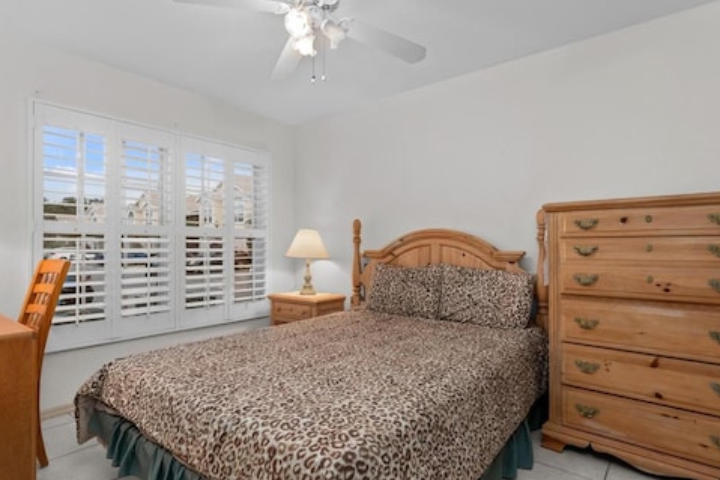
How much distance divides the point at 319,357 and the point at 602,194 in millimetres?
2089

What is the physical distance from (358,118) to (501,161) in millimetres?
1479

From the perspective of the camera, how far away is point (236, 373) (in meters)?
1.64

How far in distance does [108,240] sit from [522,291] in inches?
115

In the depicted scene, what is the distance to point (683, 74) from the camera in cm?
244

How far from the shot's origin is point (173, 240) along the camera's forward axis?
3.35 m

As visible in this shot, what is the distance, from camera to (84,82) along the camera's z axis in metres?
2.92

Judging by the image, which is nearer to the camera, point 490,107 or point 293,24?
point 293,24

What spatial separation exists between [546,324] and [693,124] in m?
1.42

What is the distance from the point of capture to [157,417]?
152 cm

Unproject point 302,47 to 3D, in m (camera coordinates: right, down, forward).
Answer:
(-0.27, -0.91, 1.98)

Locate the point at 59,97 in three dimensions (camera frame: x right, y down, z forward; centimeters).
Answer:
(-205, -97, 280)

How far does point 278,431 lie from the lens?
3.83 ft

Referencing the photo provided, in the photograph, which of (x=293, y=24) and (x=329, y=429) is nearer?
(x=329, y=429)

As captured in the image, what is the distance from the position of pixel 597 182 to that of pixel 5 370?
3388 mm

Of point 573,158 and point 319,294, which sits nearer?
point 573,158

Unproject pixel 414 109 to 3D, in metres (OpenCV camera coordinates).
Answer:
(0.46, -1.11, 3.56)

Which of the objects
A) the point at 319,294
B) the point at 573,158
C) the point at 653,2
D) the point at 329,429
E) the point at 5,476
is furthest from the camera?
the point at 319,294

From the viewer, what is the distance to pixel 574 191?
2776 millimetres

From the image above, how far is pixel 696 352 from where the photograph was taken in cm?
189

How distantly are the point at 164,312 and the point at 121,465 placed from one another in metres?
1.70

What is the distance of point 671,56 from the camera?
8.12 ft

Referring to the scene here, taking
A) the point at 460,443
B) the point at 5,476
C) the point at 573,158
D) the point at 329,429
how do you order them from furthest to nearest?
the point at 573,158
the point at 5,476
the point at 460,443
the point at 329,429
